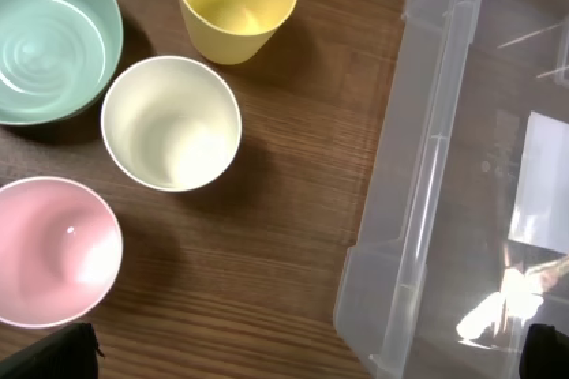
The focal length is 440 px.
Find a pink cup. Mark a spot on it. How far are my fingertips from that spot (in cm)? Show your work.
Where the fingertips would meet: pixel (308, 346), depth: about 9.5 cm
Pink cup: pixel (42, 240), depth: about 29.5 cm
Forward = object depth - fingertip depth = 29.5 - 9.5 = 20.0 cm
Right of the fingertips: about -18.0 cm
Down from the fingertips: about 0.1 cm
Straight-line distance = sqrt(forward^2 + right^2 + down^2) = sqrt(20.0^2 + (-18.0)^2 + 0.1^2) = 26.9 cm
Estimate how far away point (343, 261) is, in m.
0.357
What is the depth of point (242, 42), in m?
0.282
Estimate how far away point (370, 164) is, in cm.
37.2
